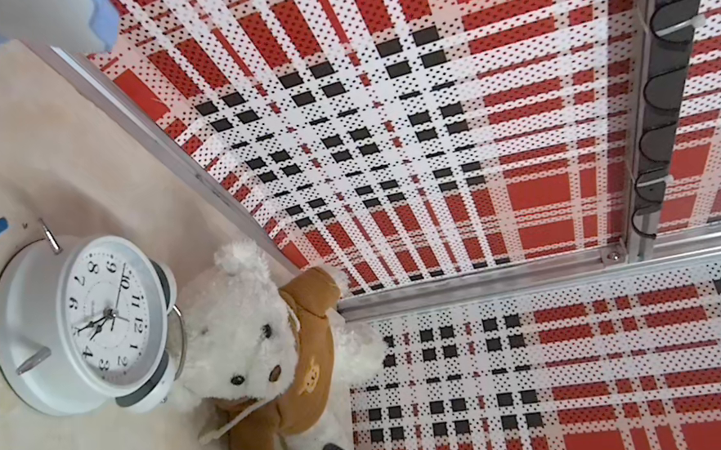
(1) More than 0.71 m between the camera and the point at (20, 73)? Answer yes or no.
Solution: No.
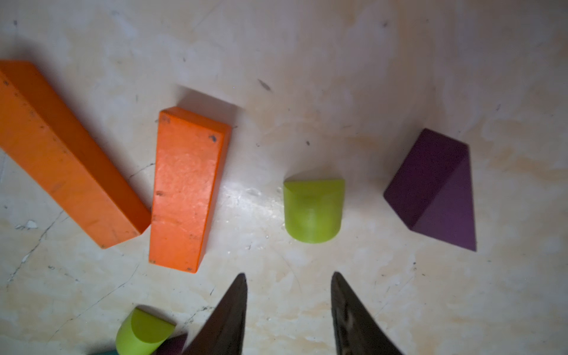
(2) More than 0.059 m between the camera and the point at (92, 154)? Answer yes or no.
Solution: Yes.
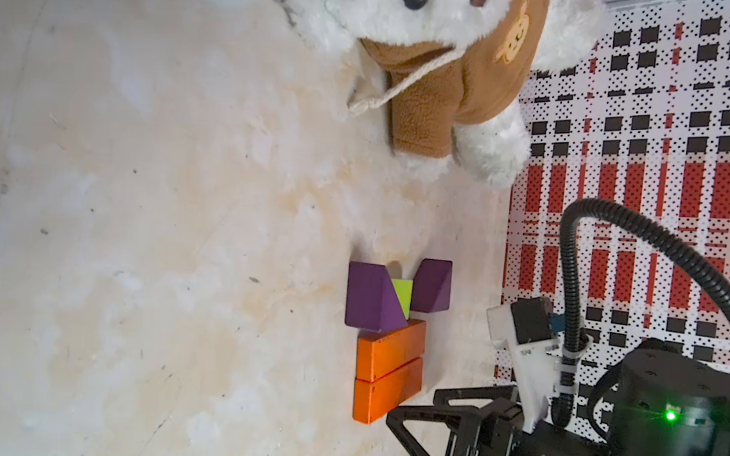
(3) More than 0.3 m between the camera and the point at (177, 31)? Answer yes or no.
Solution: No.
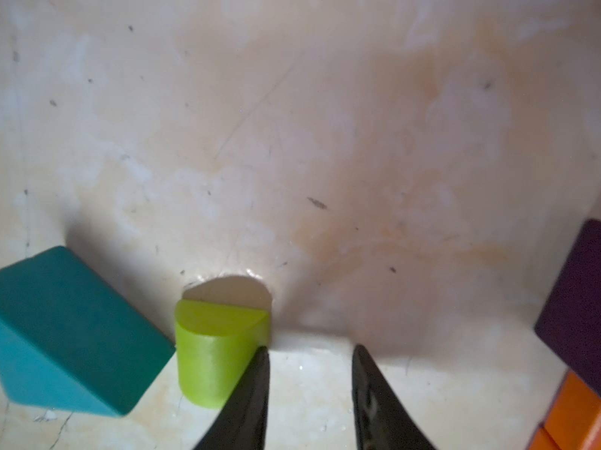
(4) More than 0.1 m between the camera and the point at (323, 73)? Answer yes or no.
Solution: No.
